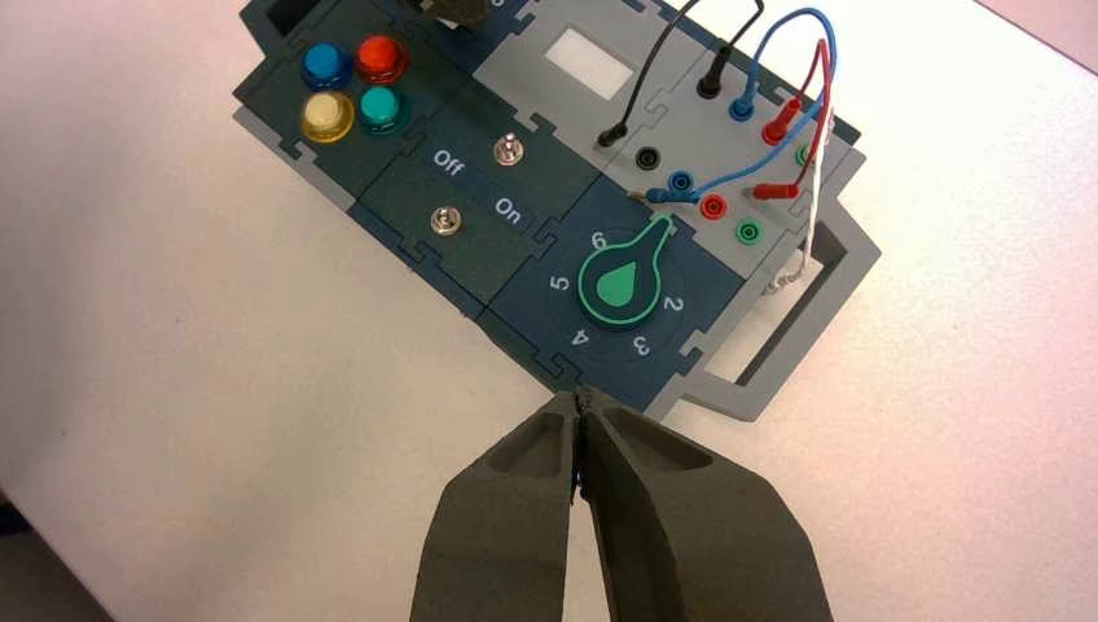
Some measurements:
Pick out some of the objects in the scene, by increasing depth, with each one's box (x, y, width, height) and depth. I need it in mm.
blue cable: [646, 8, 192, 195], 290 mm
black cable: [697, 0, 68, 98], 307 mm
gray control panel board: [236, 0, 643, 421], 312 mm

